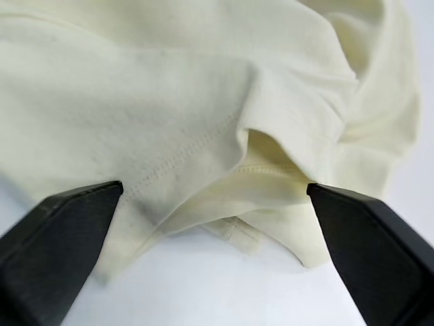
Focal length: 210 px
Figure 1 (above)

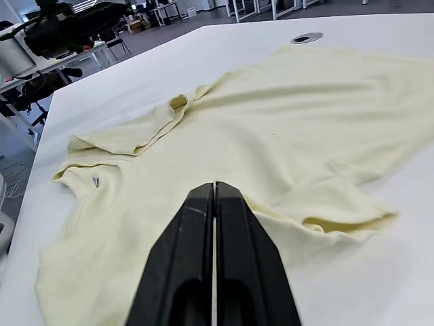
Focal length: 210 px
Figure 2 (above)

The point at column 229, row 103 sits 0.309 meters from the camera.
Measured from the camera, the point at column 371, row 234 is 0.113 meters away.
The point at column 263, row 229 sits 0.066 meters from the camera.
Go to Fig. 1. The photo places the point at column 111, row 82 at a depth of 0.092 meters.
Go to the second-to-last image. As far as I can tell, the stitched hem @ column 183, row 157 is 0.093 meters from the camera.
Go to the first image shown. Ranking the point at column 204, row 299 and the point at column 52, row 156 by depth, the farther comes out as the point at column 204, row 299.
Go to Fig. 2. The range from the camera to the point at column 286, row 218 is 0.122 meters.
